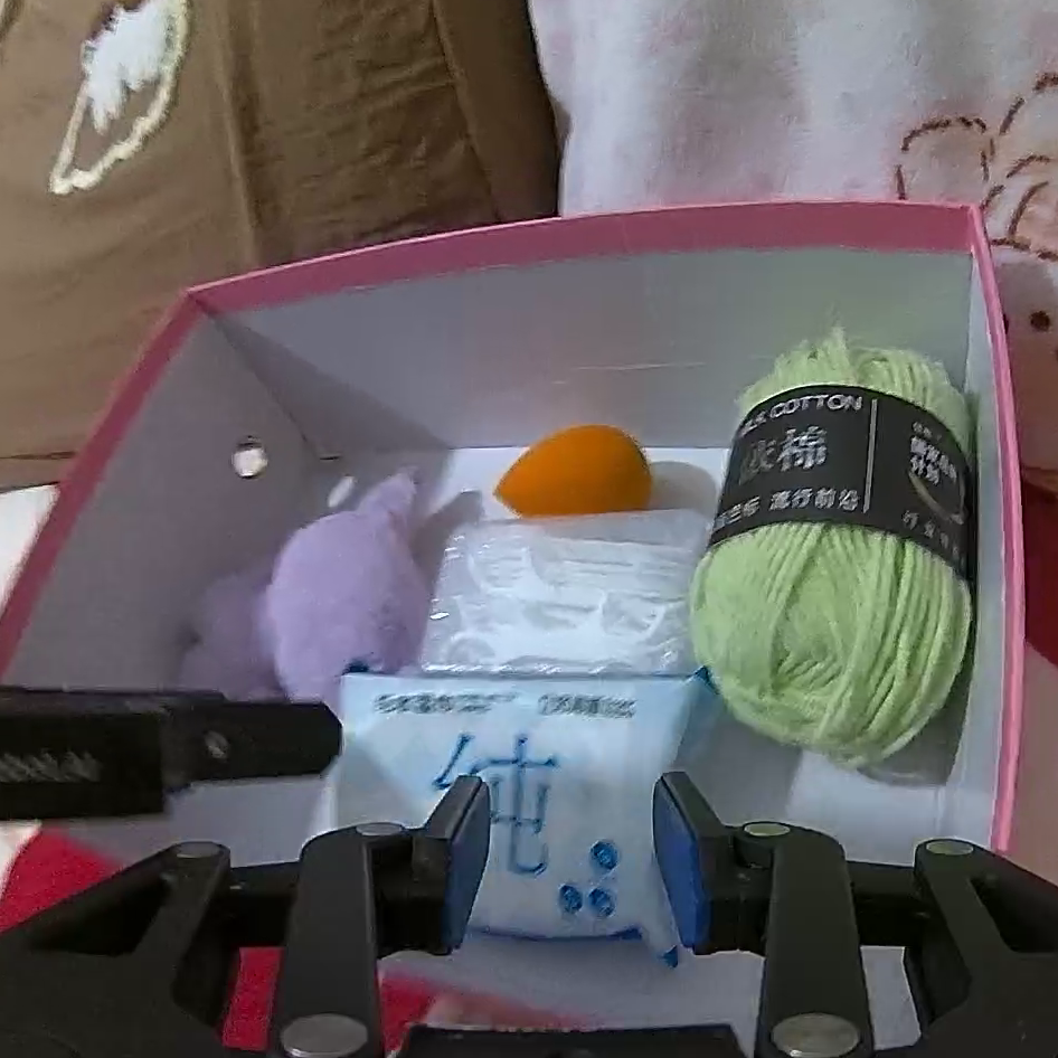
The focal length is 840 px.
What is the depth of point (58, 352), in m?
0.386
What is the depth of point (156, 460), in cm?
28.5
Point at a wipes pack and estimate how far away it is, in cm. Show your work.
Position in the image: (573, 754)
Endpoints: (493, 931), (527, 679)
Size in pixels = sqrt((527 - 493)^2 + (931 - 679)^2) = 254 px
Actual size: about 7.3 cm
Distance = focal length * actual size / size in pixels = 840 * 7.3 / 254 = 24.1 cm
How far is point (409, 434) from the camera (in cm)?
34.2
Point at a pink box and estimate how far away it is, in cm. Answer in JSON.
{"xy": [449, 350], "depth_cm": 28.8}
